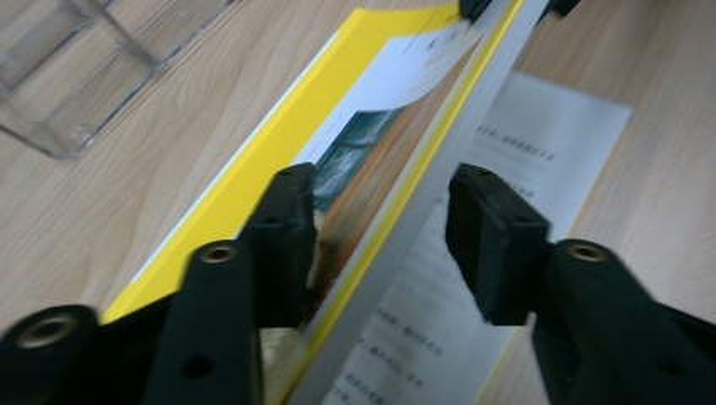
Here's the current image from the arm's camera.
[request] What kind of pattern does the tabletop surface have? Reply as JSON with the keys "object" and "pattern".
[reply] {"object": "tabletop", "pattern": "wood grain"}
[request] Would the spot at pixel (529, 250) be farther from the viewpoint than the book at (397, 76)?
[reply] Nope
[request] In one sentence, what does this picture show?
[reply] A black gripper reaches around a partly open, yellow-edged book or magazine on a light wooden table, with a clear plastic container nearby.
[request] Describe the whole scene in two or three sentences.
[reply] Black gripper fingers are positioned on either side of a yellow-bordered book or magazine that is standing partly open on a light wood-grain table. A pale page with dark printed text shows on the right side. A clear plastic container sits in the upper left corner.
